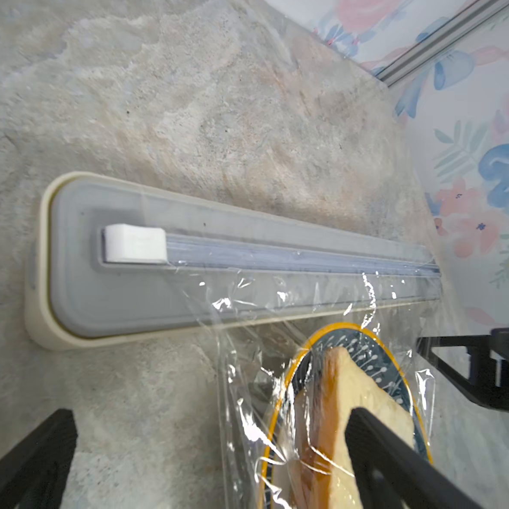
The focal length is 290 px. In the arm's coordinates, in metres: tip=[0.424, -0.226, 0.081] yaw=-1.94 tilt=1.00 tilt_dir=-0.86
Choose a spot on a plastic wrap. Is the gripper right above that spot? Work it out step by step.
Plastic wrap: at (272, 416)
Spot straight below the gripper: (137, 403)
Error right in the picture ≈ 0.068 m
Error up in the picture ≈ -0.008 m
Picture right, in the arm's axes = (cos(yaw), sin(yaw)) = (cos(-1.94), sin(-1.94)) = (-0.361, -0.933)
Picture up, in the arm's axes = (-sin(yaw), cos(yaw)) = (0.933, -0.361)
Move = error right · picture right + error up · picture up = 0.068 · (-0.361, -0.933) + (-0.008) · (0.933, -0.361) = (-0.032, -0.061) m
New position = tip + move = (0.424, -0.226) + (-0.032, -0.061) = (0.392, -0.287) m
Length of the move = √((-0.032)² + (-0.061)²) = 0.069 m
Lined up (within 0.02 m)? 0.069 ≥ 0.02, so no
